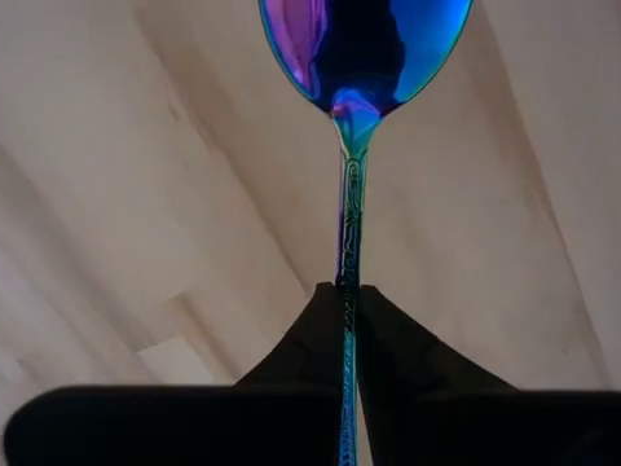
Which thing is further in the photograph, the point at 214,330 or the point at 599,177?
the point at 214,330

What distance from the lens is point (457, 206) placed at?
0.702 ft

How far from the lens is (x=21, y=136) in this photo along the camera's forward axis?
0.754 feet

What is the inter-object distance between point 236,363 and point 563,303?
203 mm

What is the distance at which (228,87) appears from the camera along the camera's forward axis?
20.4 centimetres

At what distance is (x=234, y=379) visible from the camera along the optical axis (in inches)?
11.30

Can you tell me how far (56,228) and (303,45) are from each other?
0.748 feet

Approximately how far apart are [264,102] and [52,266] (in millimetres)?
175

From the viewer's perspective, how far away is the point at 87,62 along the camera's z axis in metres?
0.21

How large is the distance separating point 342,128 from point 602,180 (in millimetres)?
170

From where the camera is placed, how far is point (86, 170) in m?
0.23

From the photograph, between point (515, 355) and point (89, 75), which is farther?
point (515, 355)

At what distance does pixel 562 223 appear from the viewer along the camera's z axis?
0.690 feet

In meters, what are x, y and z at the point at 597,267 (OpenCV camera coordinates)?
(0.152, 0.018, 0.218)

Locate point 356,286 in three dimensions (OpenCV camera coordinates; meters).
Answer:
(0.011, 0.013, 0.100)

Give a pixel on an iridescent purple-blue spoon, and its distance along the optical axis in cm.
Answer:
[355, 78], 9.0 cm

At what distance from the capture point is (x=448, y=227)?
0.22 metres

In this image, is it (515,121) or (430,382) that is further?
(515,121)
